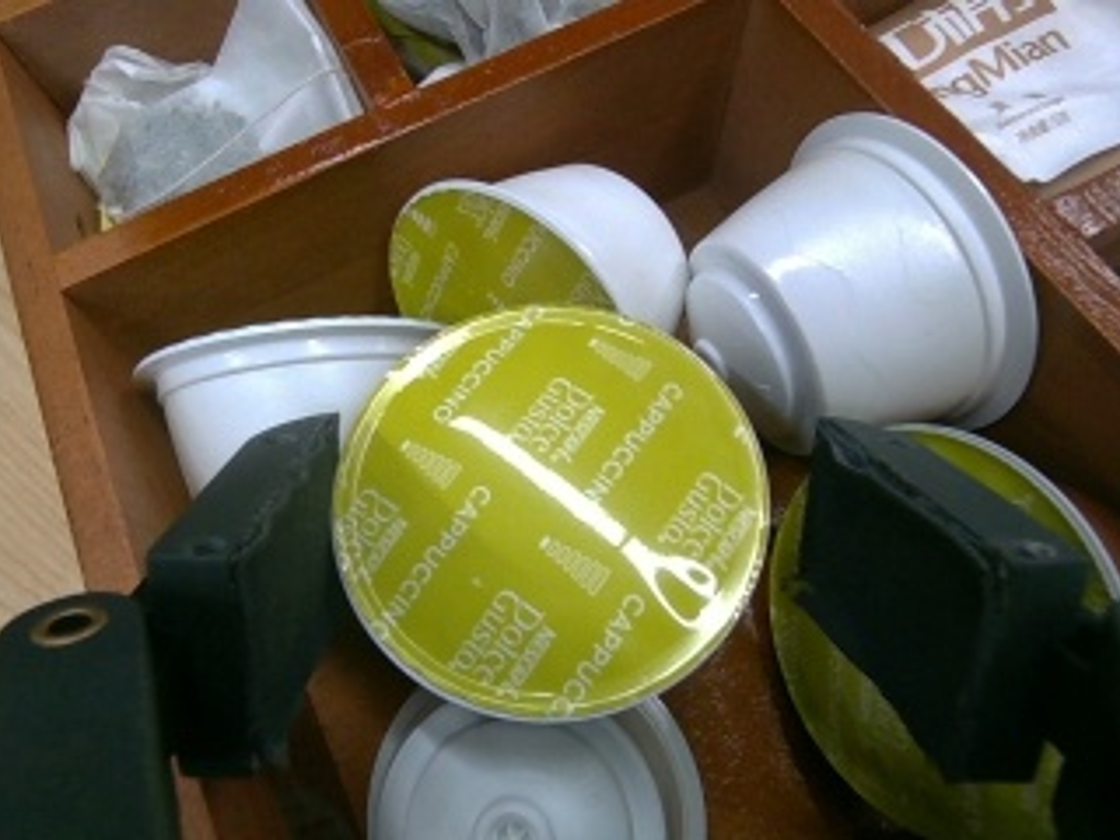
the yellow-green foil lid @ (554, 481) grip opening (cm): 4.8
lens-to-wooden box distance (cm): 13.4
true distance the yellow-green foil lid @ (554, 481) to the wooden box @ (677, 92) (cm): 8.1
